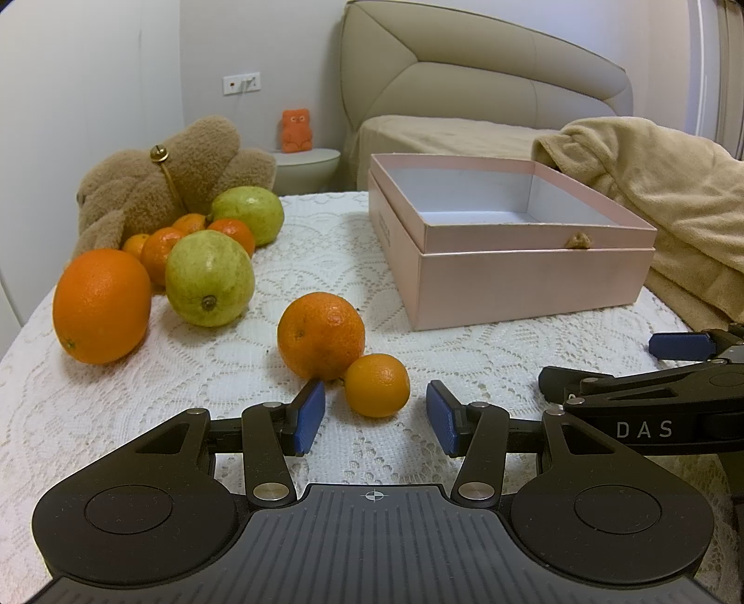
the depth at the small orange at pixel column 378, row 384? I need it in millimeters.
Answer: 147 mm
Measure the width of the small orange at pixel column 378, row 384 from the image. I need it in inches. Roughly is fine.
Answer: 1 in
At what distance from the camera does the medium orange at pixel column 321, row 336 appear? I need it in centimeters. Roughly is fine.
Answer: 16 cm
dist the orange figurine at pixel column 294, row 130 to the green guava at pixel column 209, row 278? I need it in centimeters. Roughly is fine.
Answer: 144 cm
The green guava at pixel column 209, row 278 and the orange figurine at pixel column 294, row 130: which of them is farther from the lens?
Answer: the orange figurine
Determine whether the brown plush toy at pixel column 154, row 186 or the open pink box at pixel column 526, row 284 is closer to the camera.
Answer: the open pink box
